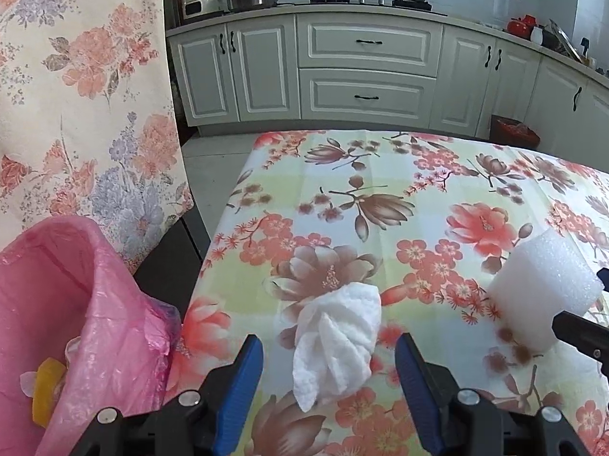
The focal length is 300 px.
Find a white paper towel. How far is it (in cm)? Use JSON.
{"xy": [337, 328], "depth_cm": 15.4}
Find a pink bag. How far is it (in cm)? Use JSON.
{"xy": [75, 289], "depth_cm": 23.0}
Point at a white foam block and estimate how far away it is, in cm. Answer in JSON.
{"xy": [545, 278], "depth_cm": 15.0}
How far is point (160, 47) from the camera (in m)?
0.355
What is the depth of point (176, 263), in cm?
60.3
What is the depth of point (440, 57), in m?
1.160
